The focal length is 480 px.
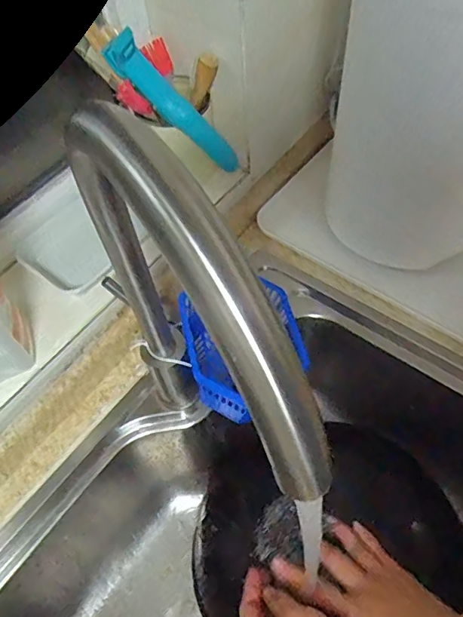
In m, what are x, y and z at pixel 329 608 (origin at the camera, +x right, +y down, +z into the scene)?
(0.082, 0.250, 0.397)

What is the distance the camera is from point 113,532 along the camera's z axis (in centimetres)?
59.4

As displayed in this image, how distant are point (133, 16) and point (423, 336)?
493mm

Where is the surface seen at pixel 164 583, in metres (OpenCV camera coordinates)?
(-0.087, 0.357, 0.618)

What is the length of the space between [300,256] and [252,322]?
18.91 inches

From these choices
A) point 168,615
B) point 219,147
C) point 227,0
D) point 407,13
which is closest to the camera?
point 407,13

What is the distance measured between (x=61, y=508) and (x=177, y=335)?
222mm

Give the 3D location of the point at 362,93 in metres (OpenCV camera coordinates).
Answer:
(0.128, -0.210, 0.466)

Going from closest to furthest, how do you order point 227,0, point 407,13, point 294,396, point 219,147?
1. point 294,396
2. point 407,13
3. point 227,0
4. point 219,147

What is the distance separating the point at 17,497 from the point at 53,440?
0.063m

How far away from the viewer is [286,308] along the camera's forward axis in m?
0.486

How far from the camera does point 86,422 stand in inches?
20.50

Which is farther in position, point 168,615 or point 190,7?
point 168,615

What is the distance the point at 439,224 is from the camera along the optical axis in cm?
53.8

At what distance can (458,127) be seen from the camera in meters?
0.440

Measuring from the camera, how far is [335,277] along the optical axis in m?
0.596

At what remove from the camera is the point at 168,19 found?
1.720 ft

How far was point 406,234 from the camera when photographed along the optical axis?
0.560 meters

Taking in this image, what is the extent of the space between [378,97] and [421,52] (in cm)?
6.5

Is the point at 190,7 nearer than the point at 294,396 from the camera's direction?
No

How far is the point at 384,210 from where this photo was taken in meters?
0.550

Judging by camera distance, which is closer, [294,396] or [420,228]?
[294,396]

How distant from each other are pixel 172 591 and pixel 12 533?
254 millimetres
